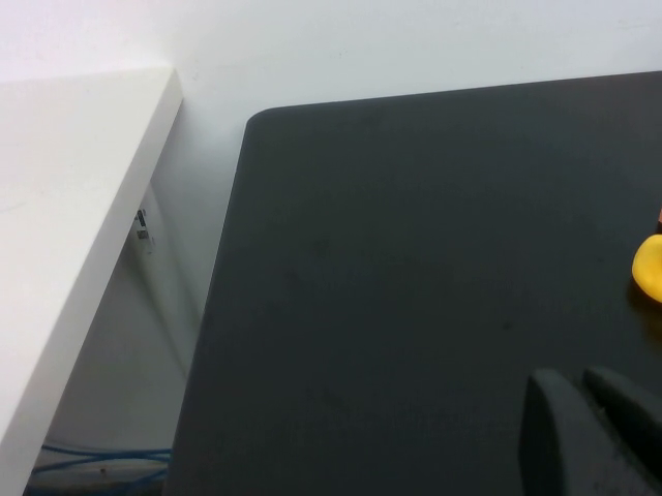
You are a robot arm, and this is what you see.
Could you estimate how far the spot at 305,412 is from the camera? Around 36.6 centimetres
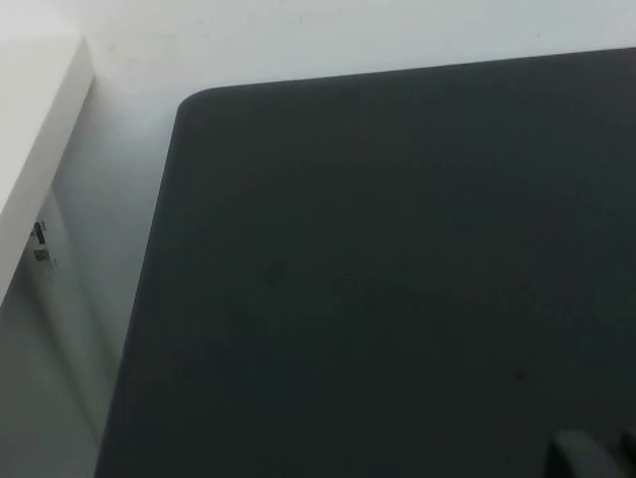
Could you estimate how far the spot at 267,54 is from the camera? Around 66.9 centimetres
